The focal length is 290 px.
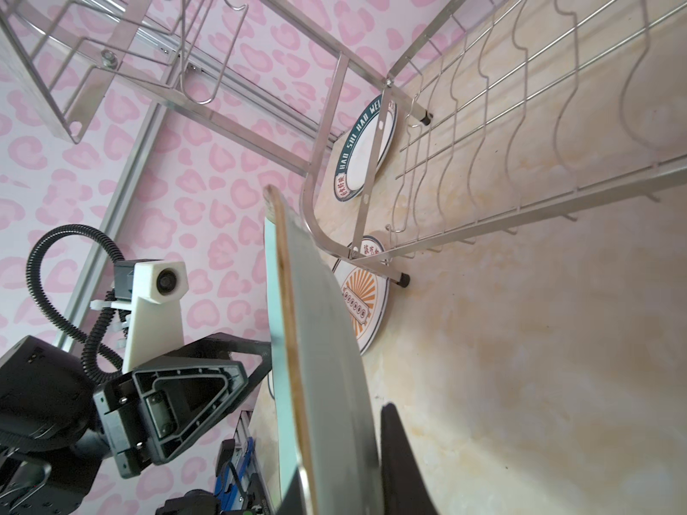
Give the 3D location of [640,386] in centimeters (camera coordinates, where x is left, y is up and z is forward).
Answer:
(-16.4, -6.6, 15.1)

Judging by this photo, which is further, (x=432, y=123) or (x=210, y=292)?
(x=210, y=292)

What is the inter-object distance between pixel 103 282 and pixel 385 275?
0.612m

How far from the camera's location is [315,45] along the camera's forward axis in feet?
1.836

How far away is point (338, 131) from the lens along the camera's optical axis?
0.800 metres

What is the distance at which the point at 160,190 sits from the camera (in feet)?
2.224

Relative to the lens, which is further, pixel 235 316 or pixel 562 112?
pixel 235 316

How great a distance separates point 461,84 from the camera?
1.230 ft

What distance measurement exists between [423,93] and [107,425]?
519mm

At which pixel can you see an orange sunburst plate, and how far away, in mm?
[360, 308], 413 mm

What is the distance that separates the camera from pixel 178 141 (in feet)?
2.270

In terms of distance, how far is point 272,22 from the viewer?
0.543 metres

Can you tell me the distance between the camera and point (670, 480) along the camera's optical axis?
0.437 feet

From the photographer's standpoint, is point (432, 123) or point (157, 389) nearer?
point (157, 389)

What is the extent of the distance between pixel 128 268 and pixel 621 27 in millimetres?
430

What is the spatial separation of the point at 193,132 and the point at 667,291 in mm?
826

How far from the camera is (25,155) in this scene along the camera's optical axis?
58.3 cm

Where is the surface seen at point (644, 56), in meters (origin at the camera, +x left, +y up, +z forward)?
(-0.215, 0.135, 0.198)
